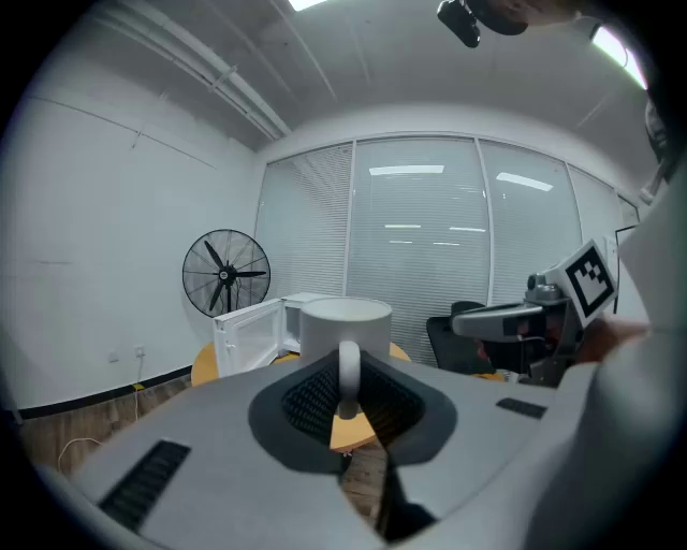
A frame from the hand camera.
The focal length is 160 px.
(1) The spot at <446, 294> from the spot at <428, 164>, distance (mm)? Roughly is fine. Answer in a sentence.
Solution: From the spot at <446, 294> to the spot at <428, 164> it is 1043 millimetres.
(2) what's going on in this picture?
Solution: a gripper is holding a white mug by its handle in a white-walled room, with an open white box-like thing on a wooden table, a black fan and glass panels with blinds behind it.
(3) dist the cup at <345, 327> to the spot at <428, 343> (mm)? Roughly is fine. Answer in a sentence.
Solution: From the cup at <345, 327> to the spot at <428, 343> it is 1224 millimetres.
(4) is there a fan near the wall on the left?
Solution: yes, a black one
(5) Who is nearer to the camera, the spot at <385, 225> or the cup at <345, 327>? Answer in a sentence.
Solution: Of the two, the spot at <385, 225> and the cup at <345, 327>, the one nearest the camera is the cup at <345, 327>.
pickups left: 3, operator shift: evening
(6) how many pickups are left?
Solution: 3 pickups
